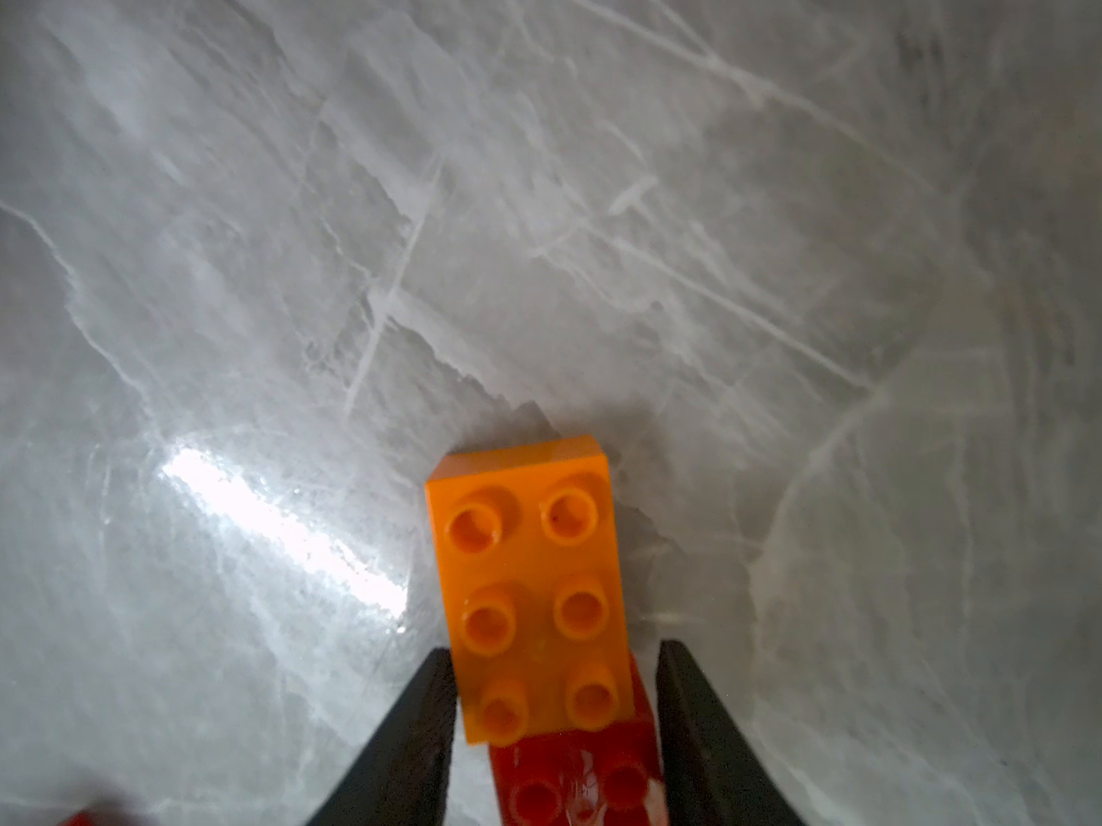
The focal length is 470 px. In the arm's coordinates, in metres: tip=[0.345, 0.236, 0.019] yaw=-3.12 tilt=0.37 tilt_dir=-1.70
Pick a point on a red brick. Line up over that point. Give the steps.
Red brick: at (572, 779)
Spot straight below the gripper: (546, 675)
Offset right in the image ≈ 0.005 m
Offset up in the image ≈ -0.011 m
Image right, in the arm's axes = (cos(yaw), sin(yaw)) = (cos(-3.12), sin(-3.12)) = (-1.000, -0.022)
Image up, in the arm's axes = (-sin(yaw), cos(yaw)) = (0.022, -1.000)
Move = offset right × image right + offset up × image up = 0.005 × (-1.000, -0.022) + (-0.011) × (0.022, -1.000) = (-0.005, 0.011) m
Goal = tip + move = (0.345, 0.236) + (-0.005, 0.011) = (0.340, 0.247) m
Distance to move = √((-0.005)² + 0.011²) = 0.012 m
Lined up already (within 0.02 m)? 0.012 < 0.02, so yes
